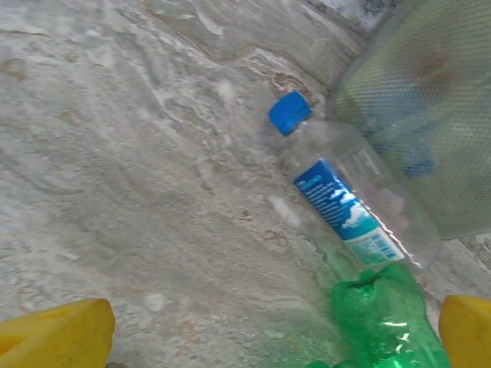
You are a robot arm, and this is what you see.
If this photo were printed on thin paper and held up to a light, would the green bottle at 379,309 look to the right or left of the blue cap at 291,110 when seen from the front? right
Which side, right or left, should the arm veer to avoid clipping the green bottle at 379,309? left
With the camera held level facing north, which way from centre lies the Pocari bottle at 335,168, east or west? east
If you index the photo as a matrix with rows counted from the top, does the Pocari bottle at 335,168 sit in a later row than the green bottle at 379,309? no
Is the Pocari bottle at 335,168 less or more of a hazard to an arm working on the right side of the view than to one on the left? more
